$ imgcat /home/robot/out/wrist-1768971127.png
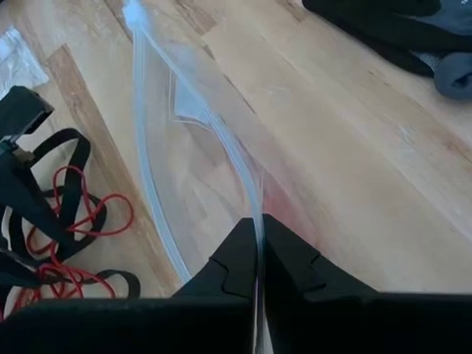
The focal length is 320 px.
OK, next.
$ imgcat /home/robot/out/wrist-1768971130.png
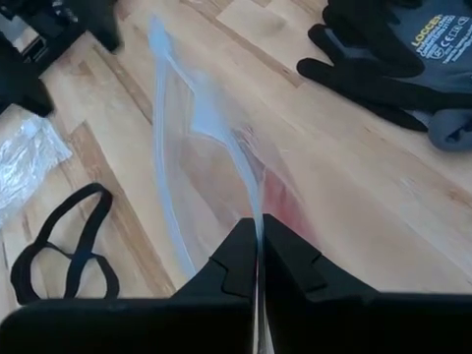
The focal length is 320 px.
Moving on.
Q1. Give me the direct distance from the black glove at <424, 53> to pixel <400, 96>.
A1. 0.044 metres

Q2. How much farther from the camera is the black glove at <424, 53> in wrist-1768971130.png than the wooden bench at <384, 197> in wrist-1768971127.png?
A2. 0.043 metres

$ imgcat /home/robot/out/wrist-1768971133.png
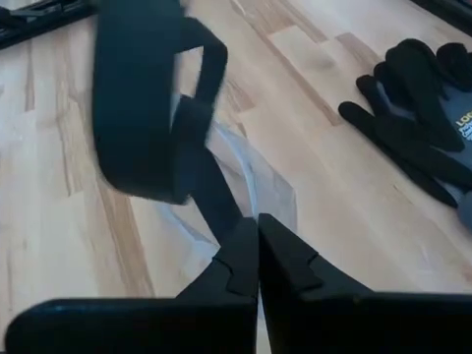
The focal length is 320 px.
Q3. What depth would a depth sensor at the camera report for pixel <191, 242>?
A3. 0.269 metres

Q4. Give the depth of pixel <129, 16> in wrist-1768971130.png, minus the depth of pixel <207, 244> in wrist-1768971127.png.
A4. 0.249 metres

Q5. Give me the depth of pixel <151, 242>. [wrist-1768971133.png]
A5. 0.274 metres

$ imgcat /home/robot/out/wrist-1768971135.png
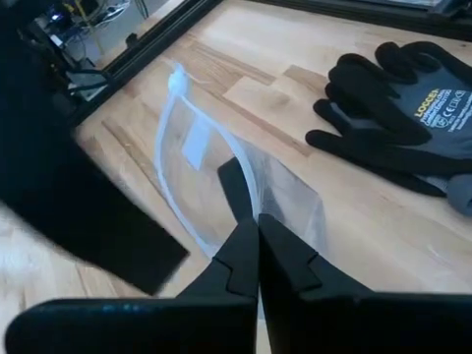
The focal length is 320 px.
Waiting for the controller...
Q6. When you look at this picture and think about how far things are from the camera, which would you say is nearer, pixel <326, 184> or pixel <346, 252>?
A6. pixel <346, 252>

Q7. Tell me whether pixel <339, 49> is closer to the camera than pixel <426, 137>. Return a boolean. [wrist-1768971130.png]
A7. false

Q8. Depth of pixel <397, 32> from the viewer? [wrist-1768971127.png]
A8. 0.244 metres

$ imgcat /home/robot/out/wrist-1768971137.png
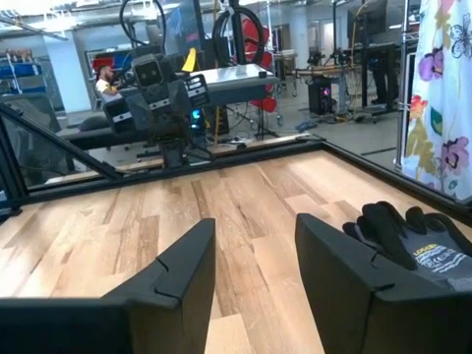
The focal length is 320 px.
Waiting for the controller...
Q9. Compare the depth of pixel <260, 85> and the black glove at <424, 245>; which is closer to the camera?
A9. the black glove at <424, 245>

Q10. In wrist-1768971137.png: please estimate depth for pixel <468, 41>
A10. 1.194 metres

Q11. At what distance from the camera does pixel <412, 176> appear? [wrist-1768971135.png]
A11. 0.265 metres

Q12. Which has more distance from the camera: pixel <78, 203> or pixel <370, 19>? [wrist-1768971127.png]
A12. pixel <78, 203>

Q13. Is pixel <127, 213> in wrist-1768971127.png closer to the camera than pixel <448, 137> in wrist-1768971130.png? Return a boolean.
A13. false

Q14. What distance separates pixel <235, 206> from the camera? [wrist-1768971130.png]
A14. 0.290 metres

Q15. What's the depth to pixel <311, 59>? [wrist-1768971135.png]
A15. 0.410 metres

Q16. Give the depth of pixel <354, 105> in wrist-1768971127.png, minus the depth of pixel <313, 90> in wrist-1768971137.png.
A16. -4.488 metres

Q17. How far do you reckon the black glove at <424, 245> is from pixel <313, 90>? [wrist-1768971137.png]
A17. 4.664 metres

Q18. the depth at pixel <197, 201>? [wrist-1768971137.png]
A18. 0.608 metres

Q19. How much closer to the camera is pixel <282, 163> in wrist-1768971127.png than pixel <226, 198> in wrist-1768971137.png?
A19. 0.348 metres

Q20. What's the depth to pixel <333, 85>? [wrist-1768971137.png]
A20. 4.761 metres

